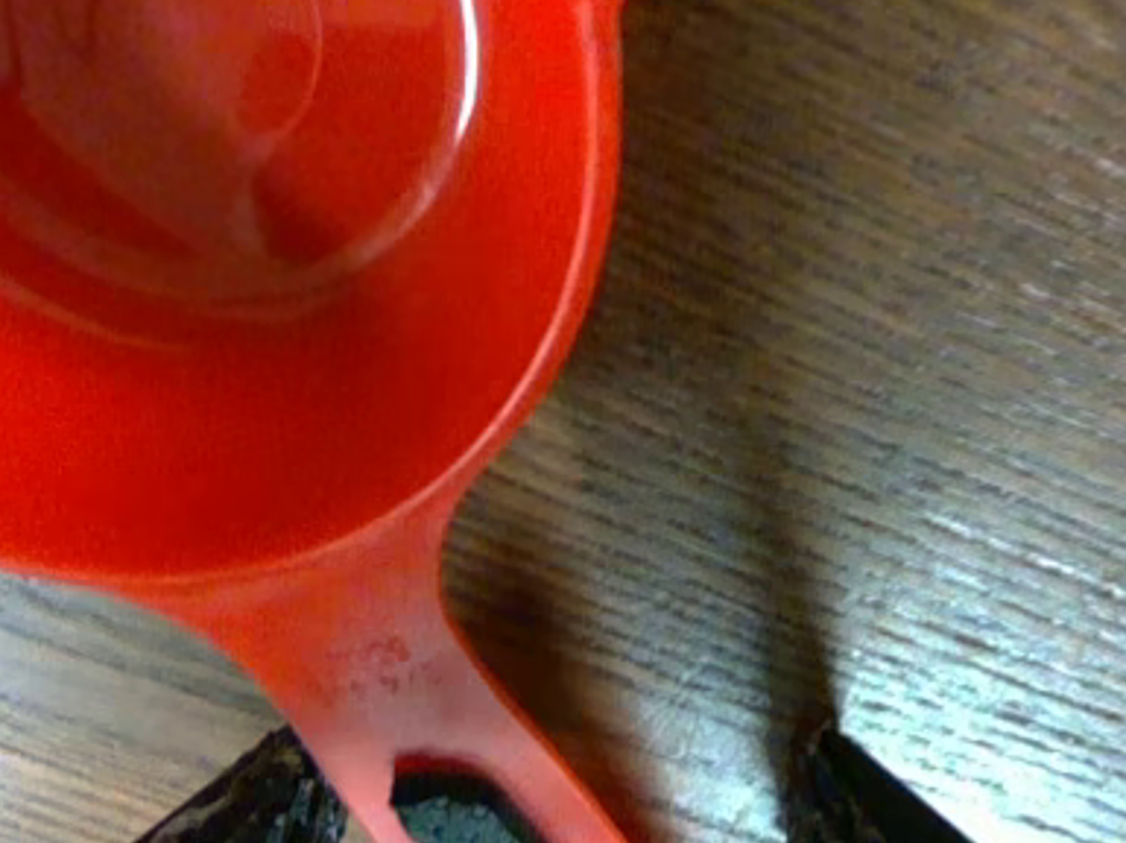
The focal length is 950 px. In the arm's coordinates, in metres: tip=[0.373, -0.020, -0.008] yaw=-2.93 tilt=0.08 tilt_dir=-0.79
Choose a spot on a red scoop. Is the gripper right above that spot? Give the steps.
Red scoop: at (144, 206)
Going straight down, the gripper lands at: (574, 778)
Error right in the image ≈ -0.033 m
Error up in the image ≈ 0.056 m
Image right, in the arm's axes = (cos(yaw), sin(yaw)) = (cos(-2.93), sin(-2.93)) = (-0.978, -0.210)
Image up, in the arm's axes = (-sin(yaw), cos(yaw)) = (0.210, -0.978)
Move = error right × image right + error up × image up = -0.033 × (-0.978, -0.210) + 0.056 × (0.210, -0.978) = (0.044, -0.048) m
Goal = tip + move = (0.373, -0.020) + (0.044, -0.048) = (0.417, -0.068) m
Distance to move = √(0.044² + (-0.048)²) = 0.065 m
Lined up (within 0.02 m)? 0.065 ≥ 0.02, so no
